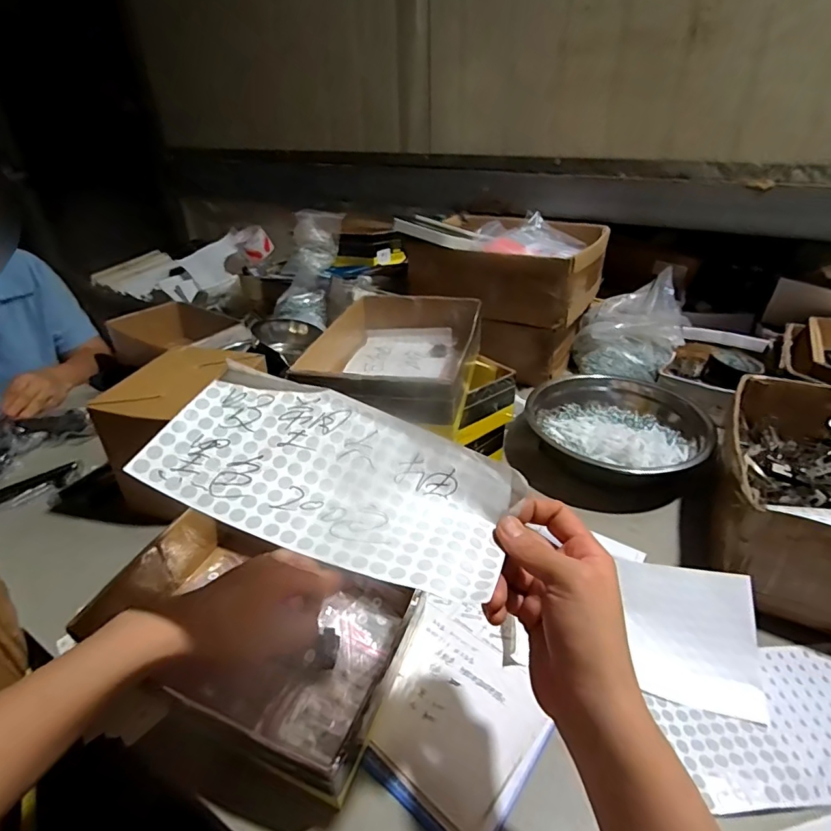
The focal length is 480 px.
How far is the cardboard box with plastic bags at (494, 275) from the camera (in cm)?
89.4
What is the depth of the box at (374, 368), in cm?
59.0
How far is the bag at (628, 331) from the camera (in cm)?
89.4
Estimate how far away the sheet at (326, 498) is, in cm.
32.8
